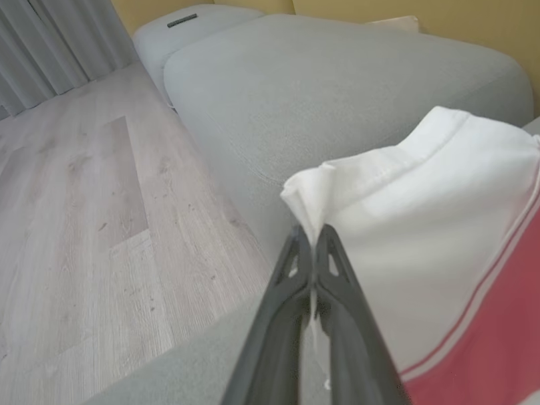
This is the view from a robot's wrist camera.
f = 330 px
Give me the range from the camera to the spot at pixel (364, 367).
approx. 0.058 metres

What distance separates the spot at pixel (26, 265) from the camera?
approx. 1.148 metres

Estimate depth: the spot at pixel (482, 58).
approx. 0.555 metres

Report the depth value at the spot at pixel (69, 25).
approx. 2.862 metres

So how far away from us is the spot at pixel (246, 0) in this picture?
approx. 1.714 metres

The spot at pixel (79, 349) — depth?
approx. 0.808 metres

